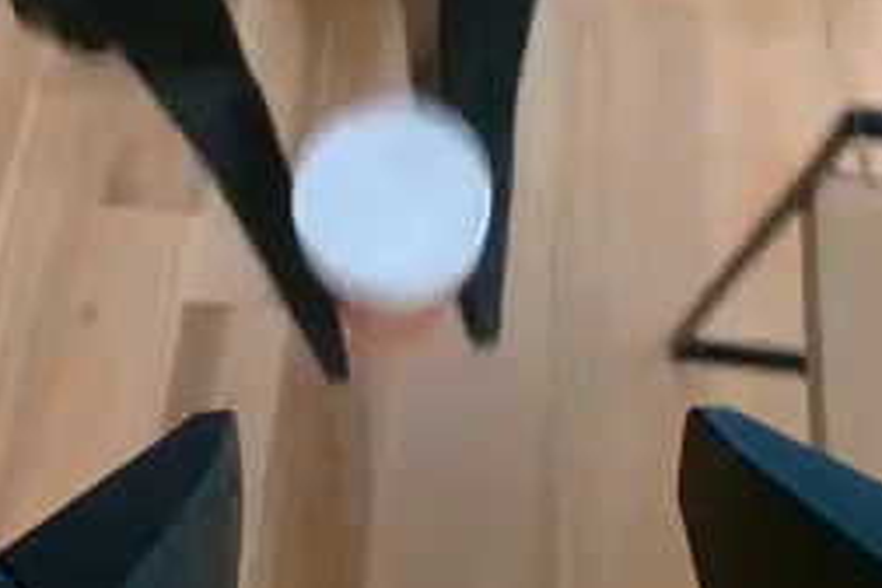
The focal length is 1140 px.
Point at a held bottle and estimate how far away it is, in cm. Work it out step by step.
Pixel: (393, 204)
Endpoints: (348, 110), (443, 301)
Size in pixels = √((443 − 348)² + (301 − 110)²) = 213 px
Real size ≈ 3.0 cm
Distance from the camera = focal length × real size ÷ size in pixels = 1140 × 3.0 ÷ 213 = 16.1 cm
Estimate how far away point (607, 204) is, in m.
0.500
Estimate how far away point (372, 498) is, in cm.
43.9
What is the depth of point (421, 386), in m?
0.459
